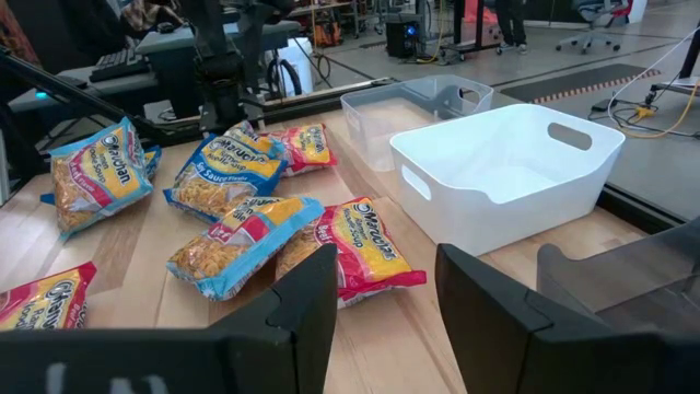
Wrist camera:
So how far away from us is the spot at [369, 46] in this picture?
515.7 cm
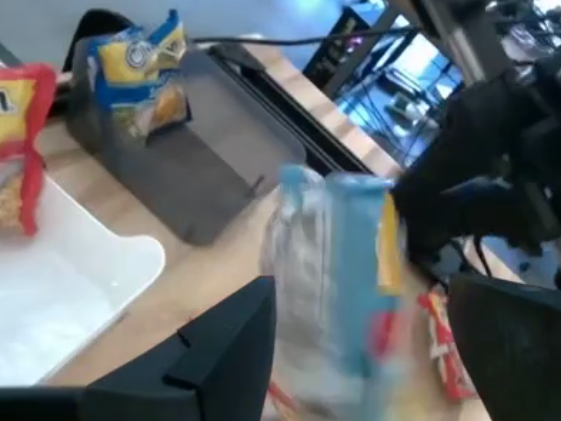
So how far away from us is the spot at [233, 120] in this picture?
55.1 cm
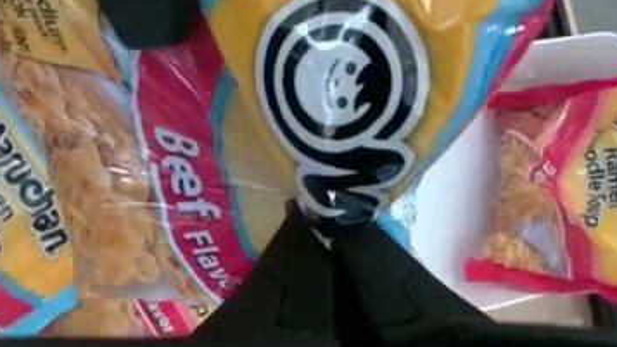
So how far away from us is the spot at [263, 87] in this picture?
8.0 cm
